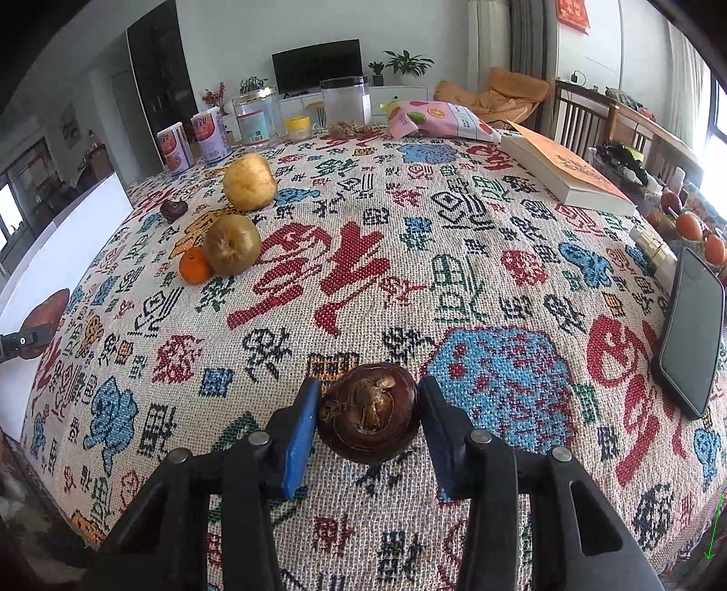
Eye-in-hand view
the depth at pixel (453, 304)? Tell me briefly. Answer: 17.3cm or so.
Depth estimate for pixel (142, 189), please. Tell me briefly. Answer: Roughly 48.1cm from the viewpoint.
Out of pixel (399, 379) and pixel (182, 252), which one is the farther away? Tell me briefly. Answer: The more distant is pixel (182, 252).
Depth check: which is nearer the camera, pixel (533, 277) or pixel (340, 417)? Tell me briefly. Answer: Pixel (340, 417) is closest.
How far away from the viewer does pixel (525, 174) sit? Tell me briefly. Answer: Looks like 29.9cm.
